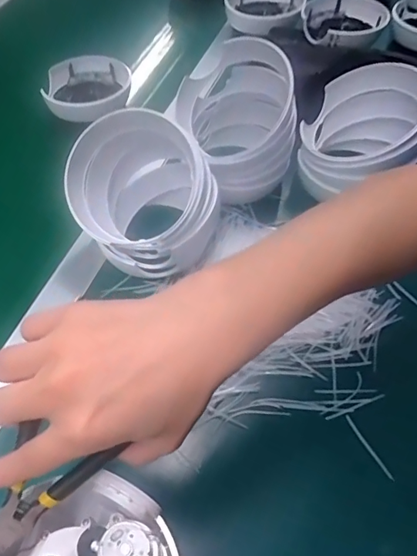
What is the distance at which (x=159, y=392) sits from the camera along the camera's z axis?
200mm

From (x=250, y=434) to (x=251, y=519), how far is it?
6.3cm

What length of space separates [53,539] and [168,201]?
0.36 m

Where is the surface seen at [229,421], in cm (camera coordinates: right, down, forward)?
(1.5, 11.6, 36.2)

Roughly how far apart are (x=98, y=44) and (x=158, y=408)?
123.2cm

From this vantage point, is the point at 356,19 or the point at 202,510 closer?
the point at 202,510

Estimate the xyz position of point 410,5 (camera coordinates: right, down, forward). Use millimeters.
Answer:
(287, -393, 749)

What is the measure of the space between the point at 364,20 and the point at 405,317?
530mm

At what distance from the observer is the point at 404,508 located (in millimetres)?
339

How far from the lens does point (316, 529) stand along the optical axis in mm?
343

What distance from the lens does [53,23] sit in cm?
108.6

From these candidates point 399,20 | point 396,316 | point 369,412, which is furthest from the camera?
point 399,20

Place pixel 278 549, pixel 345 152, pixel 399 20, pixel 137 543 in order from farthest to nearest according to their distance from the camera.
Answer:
pixel 399 20, pixel 345 152, pixel 278 549, pixel 137 543

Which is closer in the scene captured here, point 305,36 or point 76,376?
point 76,376

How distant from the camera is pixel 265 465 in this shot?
35.8cm

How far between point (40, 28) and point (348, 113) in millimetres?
854

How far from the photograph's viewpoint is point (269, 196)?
20.55 inches

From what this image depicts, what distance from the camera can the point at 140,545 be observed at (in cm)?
21.5

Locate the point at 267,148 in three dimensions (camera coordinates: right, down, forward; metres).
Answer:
(0.055, -0.126, 0.478)

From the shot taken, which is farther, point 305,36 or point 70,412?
point 305,36

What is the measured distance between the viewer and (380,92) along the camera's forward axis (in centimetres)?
52.7

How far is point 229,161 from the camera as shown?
0.47 m

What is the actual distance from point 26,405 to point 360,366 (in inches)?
11.52
